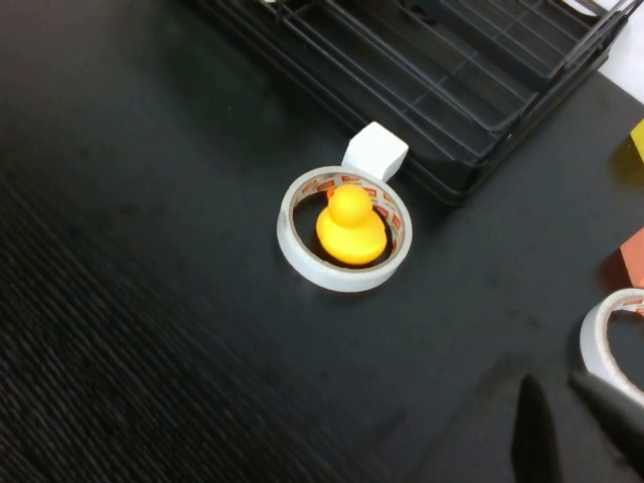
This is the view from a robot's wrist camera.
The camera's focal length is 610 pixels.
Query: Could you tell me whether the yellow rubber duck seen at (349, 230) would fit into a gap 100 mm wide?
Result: yes
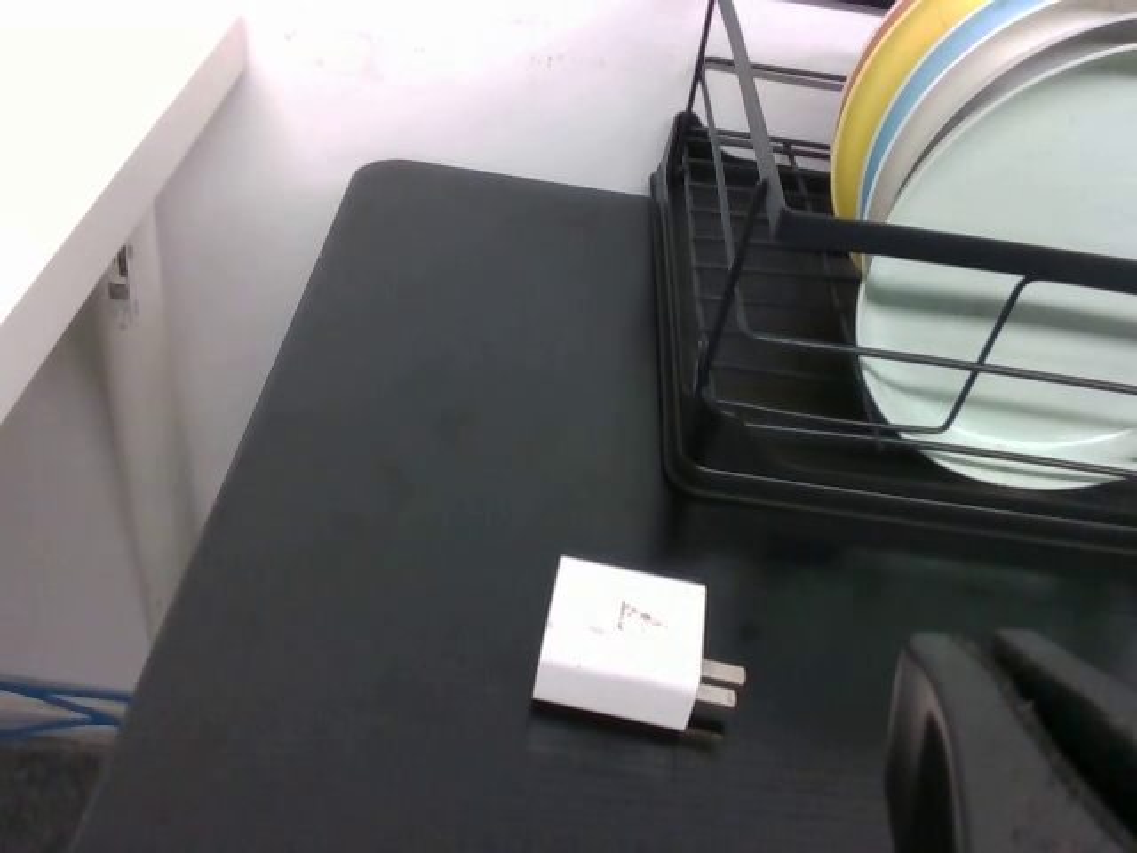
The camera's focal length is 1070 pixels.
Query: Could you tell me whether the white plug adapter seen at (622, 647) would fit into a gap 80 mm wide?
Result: yes
